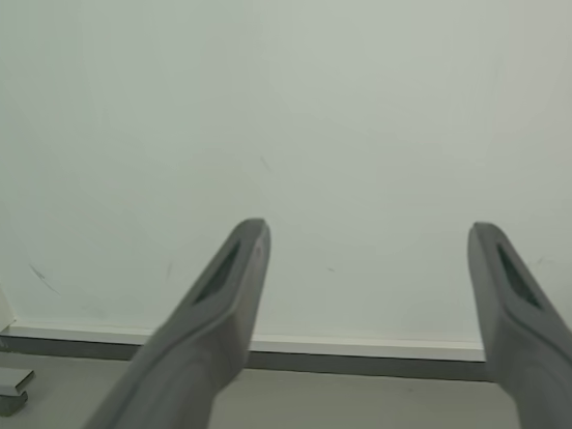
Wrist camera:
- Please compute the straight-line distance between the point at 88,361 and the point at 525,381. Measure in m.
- Roughly 1.055 m in a straight line.
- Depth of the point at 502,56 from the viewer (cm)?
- Close to 55.3 cm.
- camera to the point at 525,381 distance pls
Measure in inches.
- About 2.9 in from the camera.
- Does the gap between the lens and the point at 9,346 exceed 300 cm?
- Nope
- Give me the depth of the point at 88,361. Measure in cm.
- It's about 101.7 cm away.
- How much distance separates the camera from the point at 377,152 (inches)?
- 26.0 in, roughly.
